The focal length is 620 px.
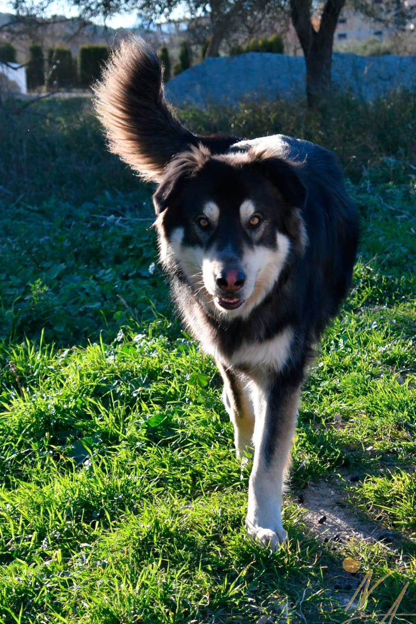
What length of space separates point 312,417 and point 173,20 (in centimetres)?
902

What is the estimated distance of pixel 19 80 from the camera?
14.7 metres

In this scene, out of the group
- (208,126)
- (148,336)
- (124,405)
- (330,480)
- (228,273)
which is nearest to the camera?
(228,273)

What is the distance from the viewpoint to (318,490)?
3.24 meters

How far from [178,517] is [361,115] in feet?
24.6

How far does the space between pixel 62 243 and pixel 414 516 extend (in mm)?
5096

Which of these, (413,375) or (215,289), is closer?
(215,289)

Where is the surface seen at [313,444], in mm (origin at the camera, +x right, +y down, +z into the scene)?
(597, 750, 3483)

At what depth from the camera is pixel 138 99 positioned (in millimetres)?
3860

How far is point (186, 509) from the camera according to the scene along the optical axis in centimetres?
304

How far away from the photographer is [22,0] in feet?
33.3

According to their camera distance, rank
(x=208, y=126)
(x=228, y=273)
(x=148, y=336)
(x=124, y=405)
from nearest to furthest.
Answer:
(x=228, y=273) → (x=124, y=405) → (x=148, y=336) → (x=208, y=126)

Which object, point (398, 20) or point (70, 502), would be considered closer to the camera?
point (70, 502)

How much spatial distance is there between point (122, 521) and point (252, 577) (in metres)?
0.69

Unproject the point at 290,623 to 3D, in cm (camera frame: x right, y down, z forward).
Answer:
(32, 122, 241)

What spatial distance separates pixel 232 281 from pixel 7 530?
5.47 feet

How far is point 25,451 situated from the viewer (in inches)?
143

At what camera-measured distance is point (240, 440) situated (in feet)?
11.2

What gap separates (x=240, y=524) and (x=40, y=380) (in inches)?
76.0

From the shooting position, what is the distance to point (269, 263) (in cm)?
300

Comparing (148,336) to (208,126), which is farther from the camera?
(208,126)

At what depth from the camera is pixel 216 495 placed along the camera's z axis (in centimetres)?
317

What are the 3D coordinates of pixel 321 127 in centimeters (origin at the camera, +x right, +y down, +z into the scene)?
(166, -269, 902)
